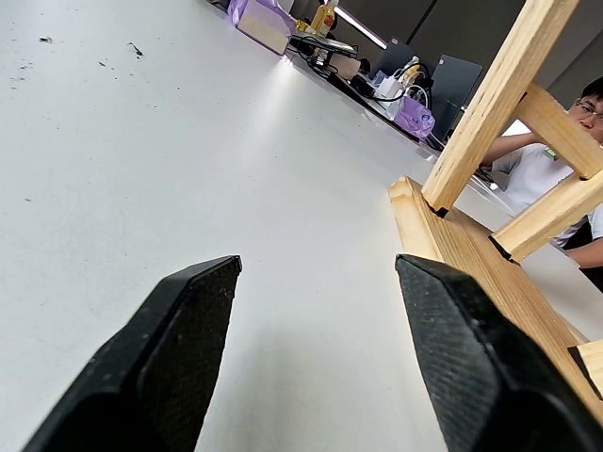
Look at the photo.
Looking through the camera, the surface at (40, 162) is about 0.107 m away.
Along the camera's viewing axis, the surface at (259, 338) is 0.103 m out.
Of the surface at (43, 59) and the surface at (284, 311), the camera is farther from the surface at (43, 59).
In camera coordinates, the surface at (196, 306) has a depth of 0.068 m.
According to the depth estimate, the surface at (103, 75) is 0.167 m from the camera.
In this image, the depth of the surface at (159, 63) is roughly 0.221 m.
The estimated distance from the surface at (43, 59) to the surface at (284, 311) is 0.183 m.
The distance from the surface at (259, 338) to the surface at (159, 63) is 0.232 m.
